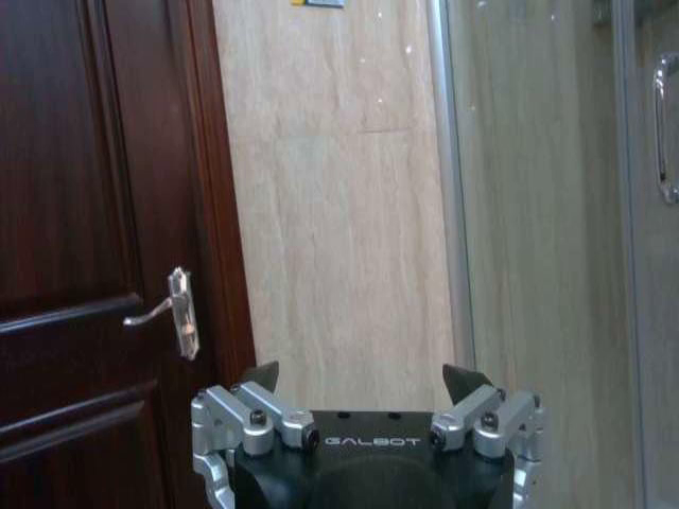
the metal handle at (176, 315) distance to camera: 73 centimeters
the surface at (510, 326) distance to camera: 77 centimeters
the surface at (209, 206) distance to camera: 66 centimeters
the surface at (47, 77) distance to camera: 65 centimeters
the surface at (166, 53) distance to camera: 71 centimeters
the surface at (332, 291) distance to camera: 77 centimeters
